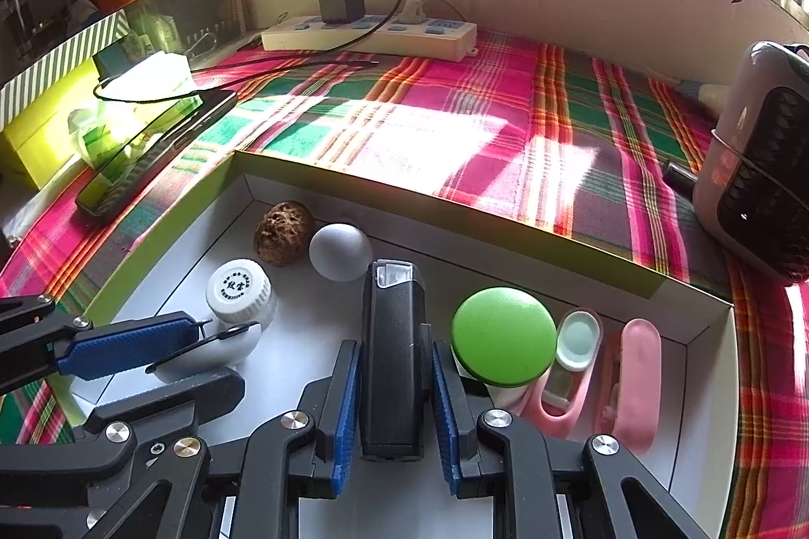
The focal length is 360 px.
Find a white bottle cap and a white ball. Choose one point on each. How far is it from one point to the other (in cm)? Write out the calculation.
White bottle cap: pixel (240, 295), depth ≈ 13.0 cm
White ball: pixel (340, 251), depth ≈ 13.8 cm
Gap in the image plane ≈ 4.2 cm
Depth gap = 13.8 - 13.0 = 0.8 cm
Distance = √(gap in the image plane² + depth gap²) = √(4.2² + 0.8²) = 4.3 cm
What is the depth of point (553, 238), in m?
0.120
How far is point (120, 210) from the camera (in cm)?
20.1
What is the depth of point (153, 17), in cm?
31.1
